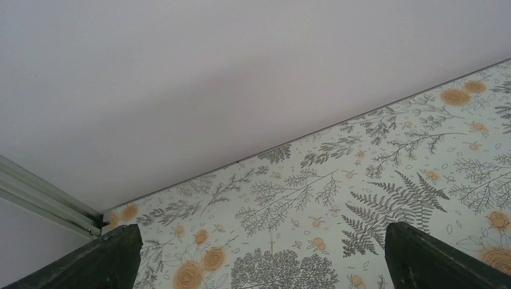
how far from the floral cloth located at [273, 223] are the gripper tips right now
~0.280 m
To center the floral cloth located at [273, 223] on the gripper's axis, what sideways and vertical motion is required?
0.019 m to the right / 0.182 m down
